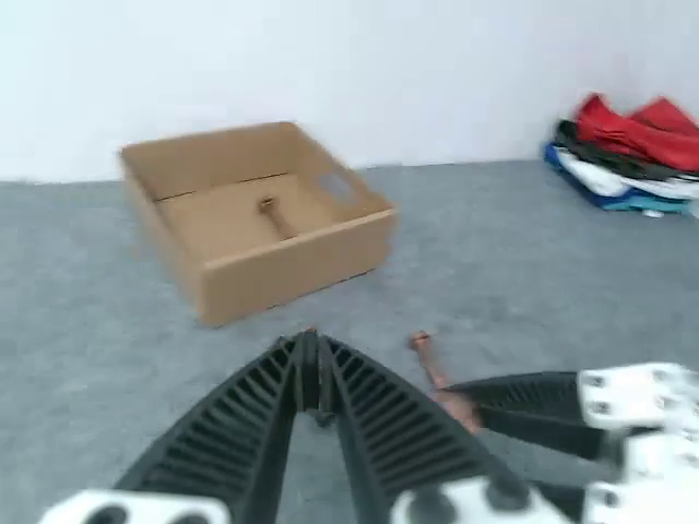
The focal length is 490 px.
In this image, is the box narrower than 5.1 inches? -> No.
